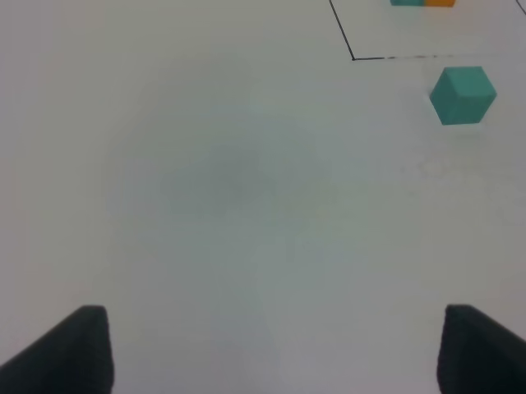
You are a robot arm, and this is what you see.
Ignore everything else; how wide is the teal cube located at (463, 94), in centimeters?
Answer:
6.1 centimetres.
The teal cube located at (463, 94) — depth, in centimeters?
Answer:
46.8 centimetres.
